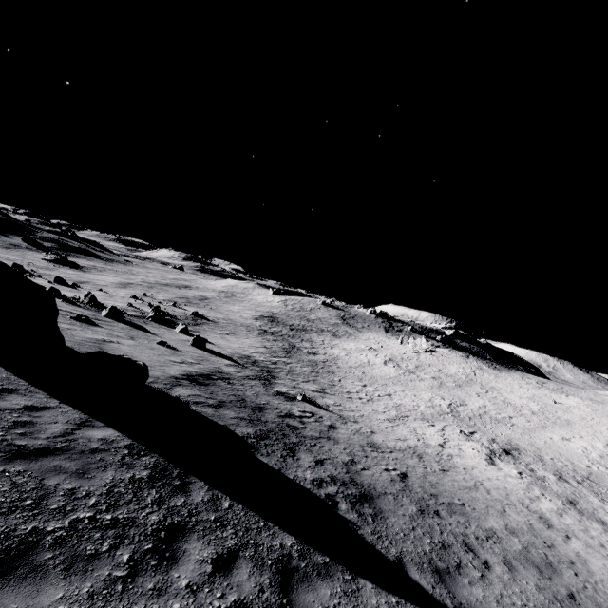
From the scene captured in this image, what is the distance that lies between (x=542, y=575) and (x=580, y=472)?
1626 cm

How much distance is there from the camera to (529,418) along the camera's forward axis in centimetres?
3103

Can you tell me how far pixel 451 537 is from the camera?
892 centimetres

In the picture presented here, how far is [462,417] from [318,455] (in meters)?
23.9

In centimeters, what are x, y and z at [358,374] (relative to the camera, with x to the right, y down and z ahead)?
(733, 949, 4078)

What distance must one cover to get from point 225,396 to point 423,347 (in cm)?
5493

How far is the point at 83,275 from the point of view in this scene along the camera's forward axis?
69.3 metres

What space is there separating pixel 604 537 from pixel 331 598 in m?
13.7

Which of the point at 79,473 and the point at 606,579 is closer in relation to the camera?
the point at 79,473

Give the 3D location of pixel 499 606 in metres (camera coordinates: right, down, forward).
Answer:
(4.36, 6.76, 6.79)

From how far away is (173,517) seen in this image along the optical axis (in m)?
5.71

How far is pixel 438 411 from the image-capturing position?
2997 cm

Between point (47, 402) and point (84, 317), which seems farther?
point (84, 317)

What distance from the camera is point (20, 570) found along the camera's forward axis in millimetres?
3879

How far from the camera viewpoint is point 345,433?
15422 millimetres

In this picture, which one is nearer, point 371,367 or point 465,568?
point 465,568

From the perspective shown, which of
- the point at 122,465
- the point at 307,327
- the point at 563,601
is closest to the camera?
the point at 122,465

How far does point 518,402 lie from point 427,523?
34.9 metres

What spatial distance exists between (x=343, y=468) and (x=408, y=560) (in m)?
3.81

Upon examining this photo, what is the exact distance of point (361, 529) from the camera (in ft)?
25.2

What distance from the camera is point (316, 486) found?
29.3 ft

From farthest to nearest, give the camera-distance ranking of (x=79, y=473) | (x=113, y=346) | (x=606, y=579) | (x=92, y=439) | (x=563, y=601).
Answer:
1. (x=113, y=346)
2. (x=606, y=579)
3. (x=563, y=601)
4. (x=92, y=439)
5. (x=79, y=473)

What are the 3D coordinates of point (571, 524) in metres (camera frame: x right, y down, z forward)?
(10.92, 9.02, 12.41)
